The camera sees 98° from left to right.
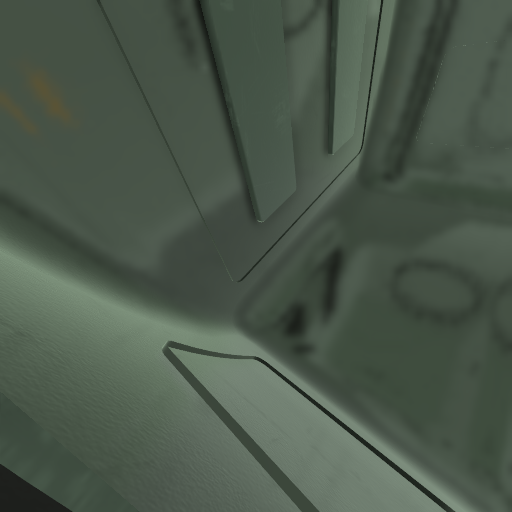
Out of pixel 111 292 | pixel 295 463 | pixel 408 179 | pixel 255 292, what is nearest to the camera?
pixel 295 463

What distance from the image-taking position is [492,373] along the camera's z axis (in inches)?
4.65

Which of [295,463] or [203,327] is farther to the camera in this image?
[203,327]

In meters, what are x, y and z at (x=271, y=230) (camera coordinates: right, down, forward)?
(0.011, -0.018, 0.153)

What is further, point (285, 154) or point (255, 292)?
point (255, 292)

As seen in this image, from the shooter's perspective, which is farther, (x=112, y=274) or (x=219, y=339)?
(x=219, y=339)

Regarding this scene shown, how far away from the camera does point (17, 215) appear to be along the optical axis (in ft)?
0.172

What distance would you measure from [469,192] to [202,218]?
0.244 m

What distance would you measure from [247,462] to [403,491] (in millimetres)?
66

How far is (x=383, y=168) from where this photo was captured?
241 mm

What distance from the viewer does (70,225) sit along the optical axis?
0.065 m

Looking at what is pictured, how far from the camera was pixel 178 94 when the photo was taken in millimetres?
77

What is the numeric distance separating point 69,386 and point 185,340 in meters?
0.055

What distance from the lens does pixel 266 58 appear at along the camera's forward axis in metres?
0.094

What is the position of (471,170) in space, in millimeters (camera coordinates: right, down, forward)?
(193, -77, 199)

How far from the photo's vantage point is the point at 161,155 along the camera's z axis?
0.080 m

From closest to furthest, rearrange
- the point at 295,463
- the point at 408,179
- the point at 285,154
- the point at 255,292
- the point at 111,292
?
the point at 295,463
the point at 111,292
the point at 285,154
the point at 255,292
the point at 408,179

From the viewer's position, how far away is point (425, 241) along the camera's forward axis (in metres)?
0.184

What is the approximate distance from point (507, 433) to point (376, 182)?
0.714 ft

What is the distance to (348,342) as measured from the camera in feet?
0.472

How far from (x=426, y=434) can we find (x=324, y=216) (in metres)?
0.163

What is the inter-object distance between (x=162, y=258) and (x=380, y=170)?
24.9cm

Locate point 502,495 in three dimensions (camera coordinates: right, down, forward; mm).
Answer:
(98, 95, 88)
